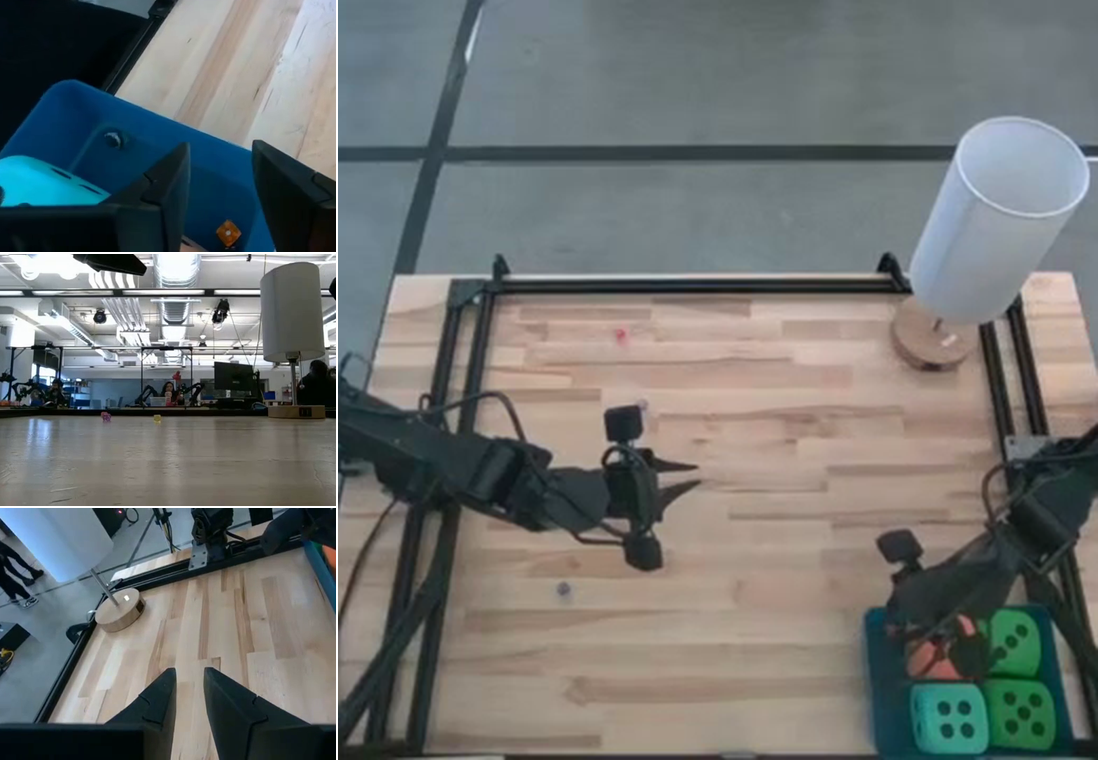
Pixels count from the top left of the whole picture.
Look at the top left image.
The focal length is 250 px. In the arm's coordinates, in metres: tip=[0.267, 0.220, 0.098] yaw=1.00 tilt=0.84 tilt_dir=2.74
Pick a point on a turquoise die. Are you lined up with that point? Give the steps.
Turquoise die: pixel (12, 187)
Going straight down, the gripper lands at: (239, 193)
Offset right in the picture ≈ -0.124 m
Offset up in the picture ≈ -0.008 m (as if seen from straight overhead; perspective puts the point's pixel above the landing spot)
Picture right, in the arm's axes = (cos(yaw), sin(yaw)) = (cos(1.00), sin(1.00)) = (0.540, 0.841)
Picture up, in the arm's axes = (-sin(yaw), cos(yaw)) = (-0.841, 0.540)
Move = offset right × picture right + offset up × picture up = -0.124 × (0.540, 0.841) + (-0.008) × (-0.841, 0.540) = (-0.060, -0.109) m
Goal = tip + move = (0.267, 0.220) + (-0.060, -0.109) = (0.207, 0.111) m
Length of the move = √((-0.060)² + (-0.109)²) = 0.124 m
Lined up (within 0.02 m)? 0.124 ≥ 0.02, so no
